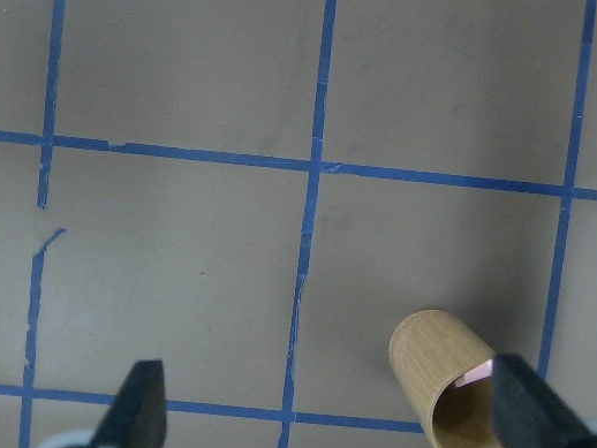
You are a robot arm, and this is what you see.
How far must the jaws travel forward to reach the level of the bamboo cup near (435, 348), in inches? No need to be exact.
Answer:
about 10 in
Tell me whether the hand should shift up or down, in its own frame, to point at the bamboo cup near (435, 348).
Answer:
down
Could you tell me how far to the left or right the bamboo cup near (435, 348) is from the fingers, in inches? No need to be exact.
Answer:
right by 4 in
